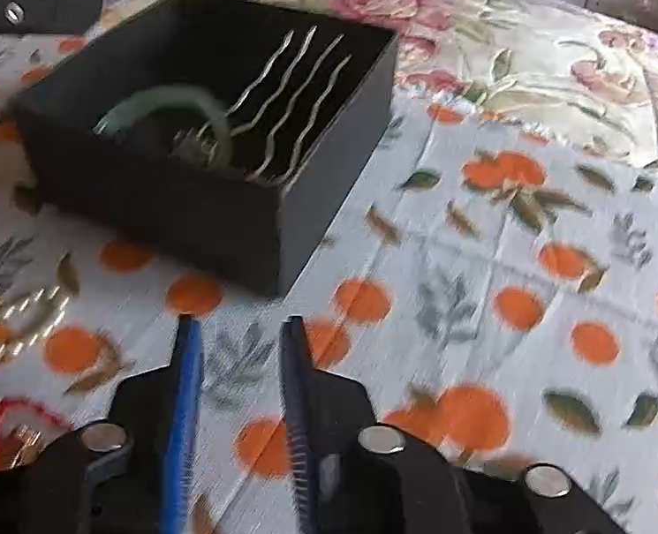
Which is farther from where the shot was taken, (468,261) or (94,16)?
(468,261)

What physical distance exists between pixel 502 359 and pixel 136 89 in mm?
212

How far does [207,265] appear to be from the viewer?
7.89 inches

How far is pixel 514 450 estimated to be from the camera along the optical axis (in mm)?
168

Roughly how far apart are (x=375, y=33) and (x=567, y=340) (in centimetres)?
15.7

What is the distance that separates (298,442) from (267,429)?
0.084 m

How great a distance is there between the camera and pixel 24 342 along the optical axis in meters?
0.176

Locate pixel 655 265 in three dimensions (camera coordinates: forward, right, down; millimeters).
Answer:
(226, 156, 4)

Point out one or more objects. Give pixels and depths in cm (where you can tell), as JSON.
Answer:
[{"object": "pale green bangle", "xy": [147, 110]}, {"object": "red cord", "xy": [18, 423]}, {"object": "black box", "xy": [156, 186], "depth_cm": 17.7}]

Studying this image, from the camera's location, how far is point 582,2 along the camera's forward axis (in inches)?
67.04

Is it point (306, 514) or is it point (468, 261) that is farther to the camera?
point (468, 261)

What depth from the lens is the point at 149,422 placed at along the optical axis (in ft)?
0.275

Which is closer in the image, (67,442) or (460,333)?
(67,442)

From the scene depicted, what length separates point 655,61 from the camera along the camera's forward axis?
3.194ft

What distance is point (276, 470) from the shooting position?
159 millimetres

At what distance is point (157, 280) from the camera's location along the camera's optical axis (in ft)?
0.667

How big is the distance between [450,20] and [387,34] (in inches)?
34.49

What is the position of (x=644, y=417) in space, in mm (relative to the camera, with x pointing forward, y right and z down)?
(175, 120, 59)
